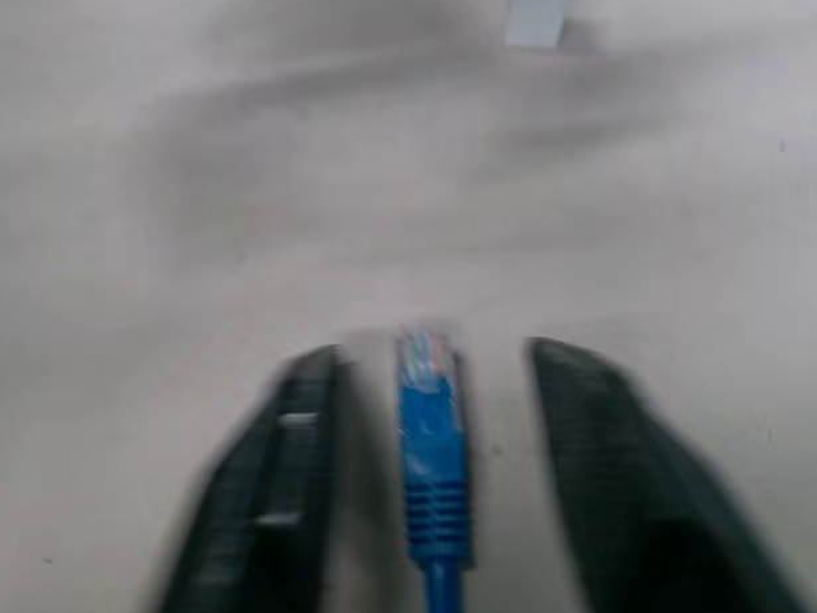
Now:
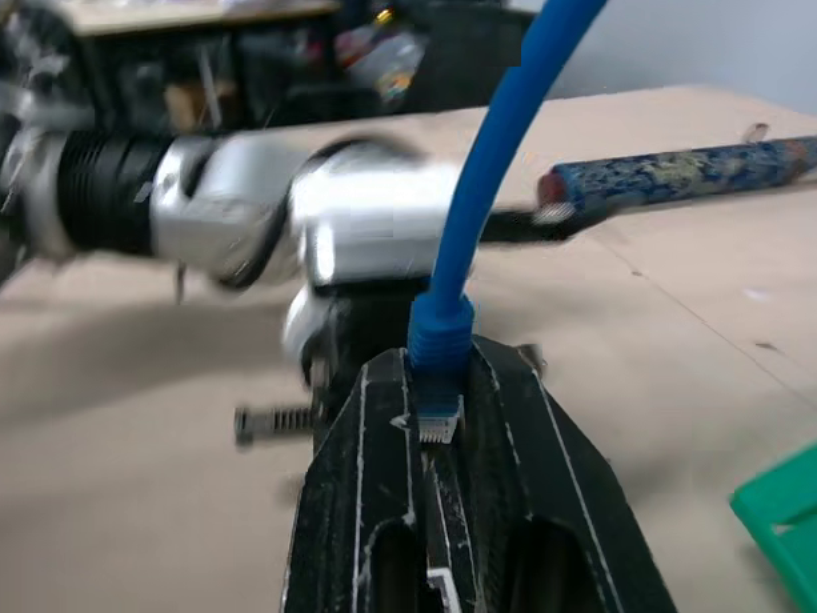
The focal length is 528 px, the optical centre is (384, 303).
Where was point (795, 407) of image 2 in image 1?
out of view
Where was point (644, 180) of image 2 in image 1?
out of view
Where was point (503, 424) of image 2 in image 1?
on the gripper
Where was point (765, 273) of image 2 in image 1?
out of view
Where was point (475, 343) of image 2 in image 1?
on the gripper
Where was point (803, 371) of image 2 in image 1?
out of view
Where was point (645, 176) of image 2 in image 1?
out of view
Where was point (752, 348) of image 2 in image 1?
out of view
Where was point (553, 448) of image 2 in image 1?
on the gripper
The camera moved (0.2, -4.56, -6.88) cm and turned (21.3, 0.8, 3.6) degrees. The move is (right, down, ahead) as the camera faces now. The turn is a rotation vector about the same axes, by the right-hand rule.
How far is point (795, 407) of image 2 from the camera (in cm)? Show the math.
In image 1: out of view, so can't triangulate
Estimated depth ~ 23.1 cm
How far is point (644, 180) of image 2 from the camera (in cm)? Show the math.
In image 1: out of view, so can't triangulate
Estimated depth ~ 37.1 cm
